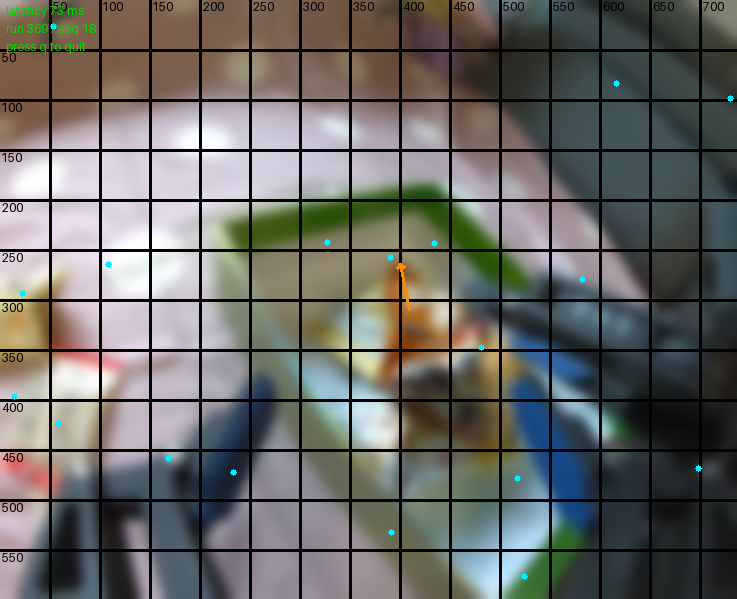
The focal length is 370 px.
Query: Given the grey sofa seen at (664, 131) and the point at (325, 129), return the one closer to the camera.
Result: Of the grey sofa seen at (664, 131) and the point at (325, 129), nearest the camera position is the point at (325, 129).
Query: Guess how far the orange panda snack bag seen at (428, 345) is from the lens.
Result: From the lens, the orange panda snack bag seen at (428, 345) is about 18.3 cm away.
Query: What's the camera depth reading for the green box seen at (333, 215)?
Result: The range from the camera to the green box seen at (333, 215) is 26.4 cm.
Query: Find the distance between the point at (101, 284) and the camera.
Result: The point at (101, 284) sits 22.2 cm from the camera.
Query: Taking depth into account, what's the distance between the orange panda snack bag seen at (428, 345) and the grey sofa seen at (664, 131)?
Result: The segment joining the orange panda snack bag seen at (428, 345) and the grey sofa seen at (664, 131) has a length of 81.0 cm.
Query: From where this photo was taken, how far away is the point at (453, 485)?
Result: The point at (453, 485) lies at roughly 21.7 cm from the camera.
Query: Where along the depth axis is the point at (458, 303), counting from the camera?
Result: The photo places the point at (458, 303) at a depth of 19.6 cm.
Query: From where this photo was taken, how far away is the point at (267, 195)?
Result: The depth of the point at (267, 195) is 33.7 cm.
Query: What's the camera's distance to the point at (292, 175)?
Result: The depth of the point at (292, 175) is 36.8 cm.
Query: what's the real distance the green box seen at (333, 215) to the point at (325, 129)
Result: As the crow flies, the green box seen at (333, 215) to the point at (325, 129) is 24.7 cm.
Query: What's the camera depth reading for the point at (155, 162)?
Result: The distance between the lens and the point at (155, 162) is 31.4 cm.
